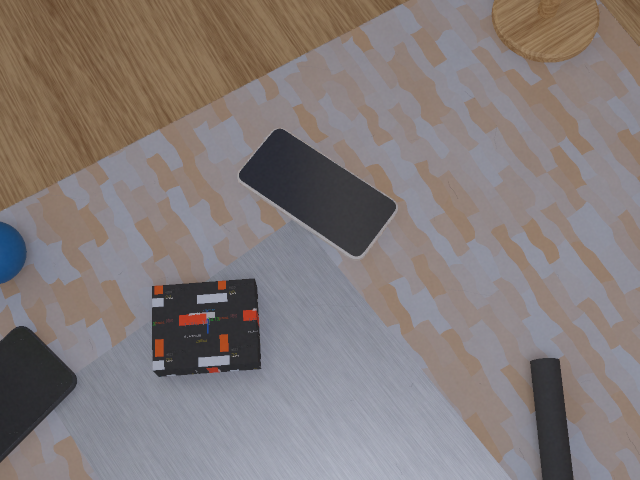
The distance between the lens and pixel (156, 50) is 163.2 centimeters.
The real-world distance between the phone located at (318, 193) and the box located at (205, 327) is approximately 16.4 centimeters.
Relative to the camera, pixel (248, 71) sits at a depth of 161.3 centimeters.
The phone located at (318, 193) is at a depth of 77.9 centimeters.
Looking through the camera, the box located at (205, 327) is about 71.6 centimeters away.
